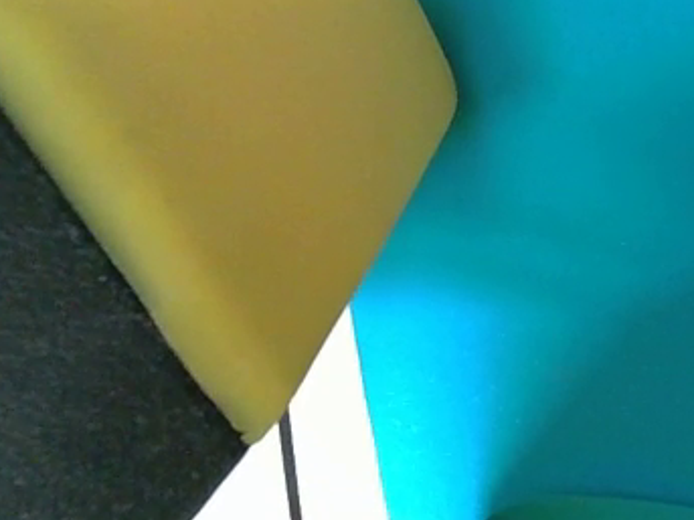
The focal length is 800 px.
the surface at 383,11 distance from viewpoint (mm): 71
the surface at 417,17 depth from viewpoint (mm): 75
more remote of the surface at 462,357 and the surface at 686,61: surface at 462,357
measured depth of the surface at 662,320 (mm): 65
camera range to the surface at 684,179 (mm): 61
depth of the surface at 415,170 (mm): 70
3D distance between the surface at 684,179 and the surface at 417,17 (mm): 29
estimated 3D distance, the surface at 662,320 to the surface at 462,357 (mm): 27
